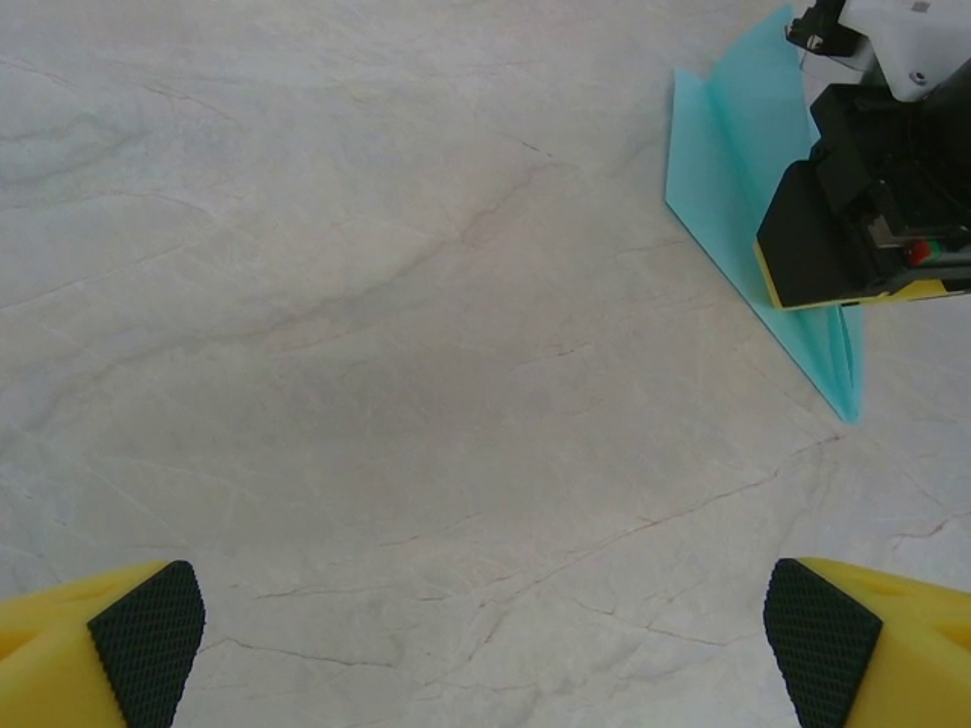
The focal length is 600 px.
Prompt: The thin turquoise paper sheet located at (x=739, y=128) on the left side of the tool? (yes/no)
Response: No.

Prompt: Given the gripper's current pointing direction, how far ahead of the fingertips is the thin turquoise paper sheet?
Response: 26.7 cm.

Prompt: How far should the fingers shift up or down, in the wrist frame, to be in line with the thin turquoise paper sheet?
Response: Up 4.8 cm.

